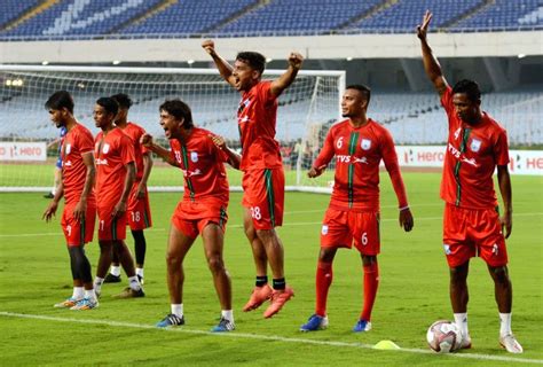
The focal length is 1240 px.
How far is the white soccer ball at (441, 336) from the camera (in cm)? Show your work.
Endpoints: (425, 336), (461, 336)
Actual span ≈ 26.5 cm
Span in pixels = 461 − 425 = 36 px
Depth = focal length × actual span ÷ span in pixels = 1240 × 26.5 ÷ 36 = 912.8 cm
